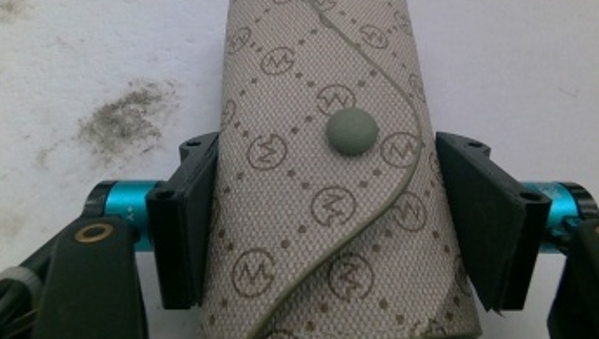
Is the beige key pouch near (x=332, y=183) nearer to the point the photo was taken from than point (x=6, y=143)? Return JSON.
Answer:
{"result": true}
Say whether point (x=539, y=289) sits closer to the lens than point (x=528, y=59) does. Return JSON.
Answer:
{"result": true}
the depth at point (x=78, y=26), in inches? Return JSON.
Answer:
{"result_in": 5.5}
how far point (x=528, y=59) from point (x=539, y=289)
[inches] Return JSON.
Answer:
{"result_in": 3.4}
Estimate how far the beige key pouch near (x=332, y=183) lies from point (x=388, y=254) in the physical scene. [inches] Return JSON.
Answer:
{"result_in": 0.7}
